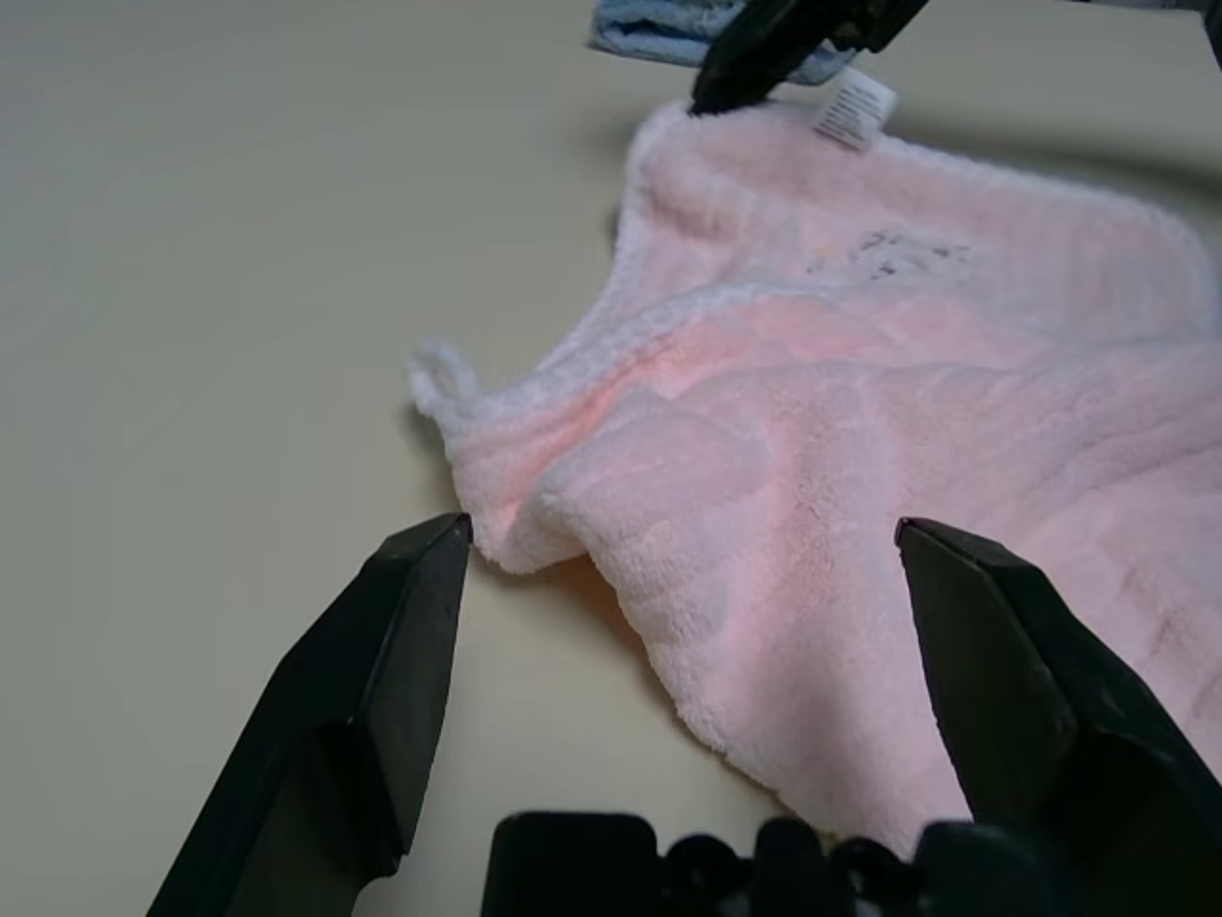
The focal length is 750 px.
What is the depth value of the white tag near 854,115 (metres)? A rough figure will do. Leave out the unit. 0.32
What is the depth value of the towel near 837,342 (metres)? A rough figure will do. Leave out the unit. 0.23
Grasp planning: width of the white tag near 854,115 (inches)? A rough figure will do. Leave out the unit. 1
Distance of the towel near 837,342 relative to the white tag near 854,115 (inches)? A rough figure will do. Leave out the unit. 6
